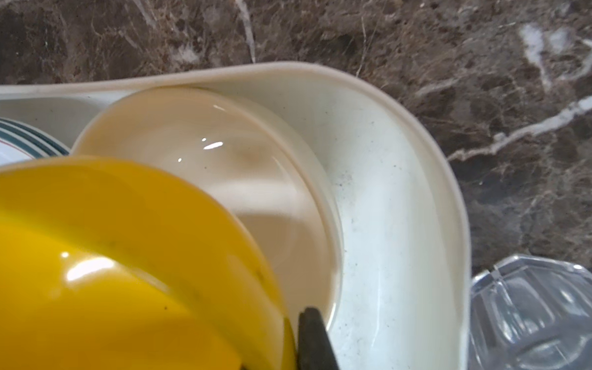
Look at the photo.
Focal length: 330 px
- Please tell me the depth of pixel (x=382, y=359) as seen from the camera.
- About 19.3 cm
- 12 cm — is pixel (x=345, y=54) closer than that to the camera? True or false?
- False
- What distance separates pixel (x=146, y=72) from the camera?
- About 18.0 cm
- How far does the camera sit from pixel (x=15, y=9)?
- About 18.8 cm
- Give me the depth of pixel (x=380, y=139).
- About 15.8 cm
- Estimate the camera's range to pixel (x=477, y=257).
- About 16.9 cm
